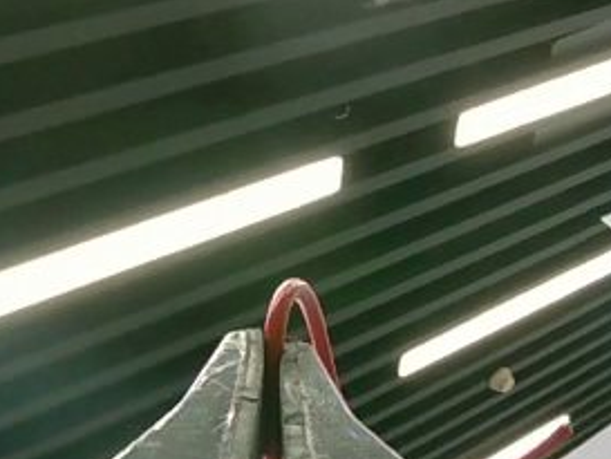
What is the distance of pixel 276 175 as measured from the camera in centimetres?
224.3

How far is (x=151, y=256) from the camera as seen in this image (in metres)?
2.121

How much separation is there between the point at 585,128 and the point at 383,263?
0.911 metres

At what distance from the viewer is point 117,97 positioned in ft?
6.053

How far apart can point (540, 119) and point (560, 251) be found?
29.05 inches

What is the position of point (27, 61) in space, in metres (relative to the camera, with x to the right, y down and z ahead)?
(-0.553, -0.334, 1.739)

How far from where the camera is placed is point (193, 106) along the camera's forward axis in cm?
203.1

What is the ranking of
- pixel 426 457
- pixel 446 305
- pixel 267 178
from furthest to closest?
pixel 426 457
pixel 446 305
pixel 267 178

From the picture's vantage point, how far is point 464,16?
2.417 meters

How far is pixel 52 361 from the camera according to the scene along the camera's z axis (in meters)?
2.134

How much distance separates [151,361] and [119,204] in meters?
0.484

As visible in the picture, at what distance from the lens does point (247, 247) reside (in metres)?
2.393

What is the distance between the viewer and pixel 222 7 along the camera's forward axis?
1.876 m

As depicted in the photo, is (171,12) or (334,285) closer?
(171,12)

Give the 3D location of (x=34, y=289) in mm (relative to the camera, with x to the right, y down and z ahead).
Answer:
(-616, 138, 1979)

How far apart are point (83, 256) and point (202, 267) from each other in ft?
1.278

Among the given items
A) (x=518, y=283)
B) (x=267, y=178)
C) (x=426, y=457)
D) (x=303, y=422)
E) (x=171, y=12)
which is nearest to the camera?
(x=303, y=422)

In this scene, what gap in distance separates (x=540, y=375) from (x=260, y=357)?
384.5 centimetres

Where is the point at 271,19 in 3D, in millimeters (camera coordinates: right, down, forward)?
(-78, -485, 2038)

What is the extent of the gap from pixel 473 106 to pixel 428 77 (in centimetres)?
23.0

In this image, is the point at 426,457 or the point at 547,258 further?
the point at 426,457

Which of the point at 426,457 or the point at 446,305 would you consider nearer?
the point at 446,305

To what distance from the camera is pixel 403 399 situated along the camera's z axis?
3.280m
